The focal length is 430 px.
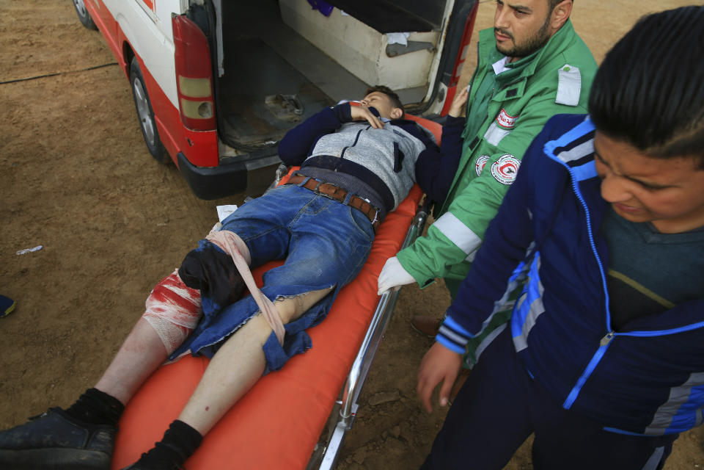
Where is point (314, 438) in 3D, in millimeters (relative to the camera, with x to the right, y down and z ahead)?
(-131, 717, 1518)

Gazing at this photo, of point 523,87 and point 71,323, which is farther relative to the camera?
point 71,323

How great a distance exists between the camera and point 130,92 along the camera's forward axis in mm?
4695

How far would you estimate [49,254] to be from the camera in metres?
2.96

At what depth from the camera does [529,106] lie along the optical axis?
172 centimetres

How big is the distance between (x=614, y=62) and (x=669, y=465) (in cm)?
264

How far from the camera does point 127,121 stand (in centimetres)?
425

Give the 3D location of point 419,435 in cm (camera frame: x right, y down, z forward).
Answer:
(38, 112, 242)

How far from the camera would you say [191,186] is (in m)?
2.82

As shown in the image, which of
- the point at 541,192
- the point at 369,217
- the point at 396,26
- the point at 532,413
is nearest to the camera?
the point at 541,192

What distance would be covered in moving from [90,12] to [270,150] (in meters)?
3.41

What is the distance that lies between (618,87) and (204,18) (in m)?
2.16

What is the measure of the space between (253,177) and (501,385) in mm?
2016

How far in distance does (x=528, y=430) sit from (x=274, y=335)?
95 centimetres

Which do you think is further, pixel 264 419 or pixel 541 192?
pixel 264 419

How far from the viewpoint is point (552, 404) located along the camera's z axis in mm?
1327

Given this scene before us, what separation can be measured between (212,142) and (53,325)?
1454mm

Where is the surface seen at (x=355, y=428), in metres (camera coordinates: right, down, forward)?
(0.02, 1.07, 2.38)

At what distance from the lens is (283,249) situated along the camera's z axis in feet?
6.92

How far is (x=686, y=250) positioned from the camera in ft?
3.38

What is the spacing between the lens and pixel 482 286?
1.36 metres

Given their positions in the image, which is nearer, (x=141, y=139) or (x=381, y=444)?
(x=381, y=444)

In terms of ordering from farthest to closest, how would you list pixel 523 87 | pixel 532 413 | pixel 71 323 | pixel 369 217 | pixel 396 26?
pixel 396 26 → pixel 71 323 → pixel 369 217 → pixel 523 87 → pixel 532 413
